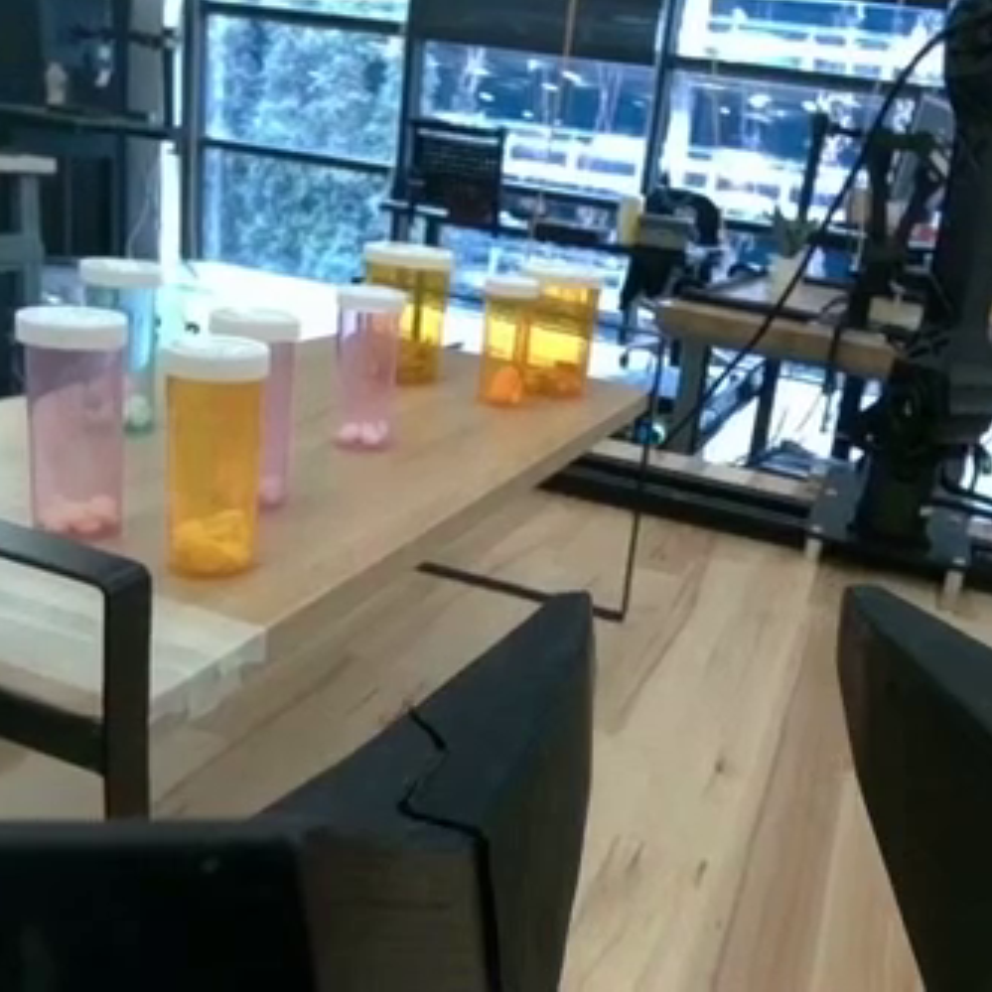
**What's the horizontal direction, as seen in this image, that the pink bottle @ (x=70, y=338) should be moved to line up with the gripper?
[A] left
[B] right**
B

**If the camera-carrying gripper advances 0.1 metres, do the fingertips travel past the point even with the pink bottle?
[A] No
[B] Yes**
A

